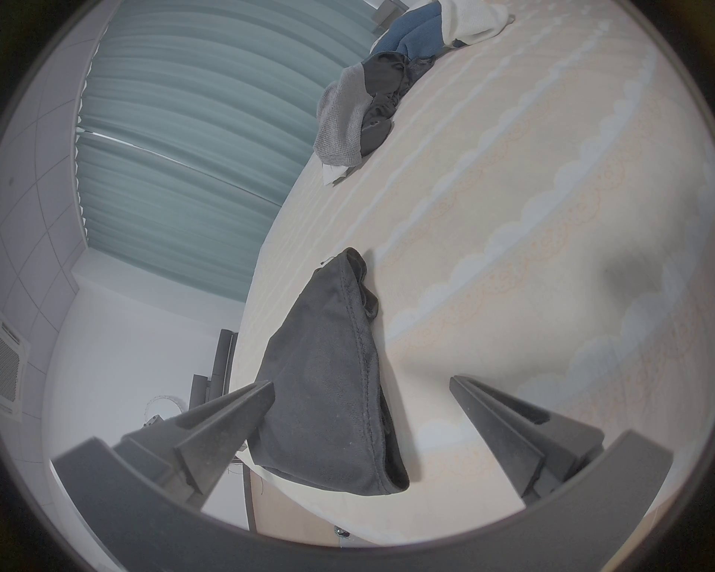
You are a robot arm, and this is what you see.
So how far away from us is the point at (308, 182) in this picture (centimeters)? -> 66.2cm.
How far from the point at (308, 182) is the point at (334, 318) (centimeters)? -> 66.9cm.
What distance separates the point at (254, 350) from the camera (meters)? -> 0.522m.
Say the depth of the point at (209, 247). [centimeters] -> 176.7cm.
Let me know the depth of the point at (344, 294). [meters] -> 0.162m.
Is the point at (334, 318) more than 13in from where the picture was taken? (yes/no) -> No.
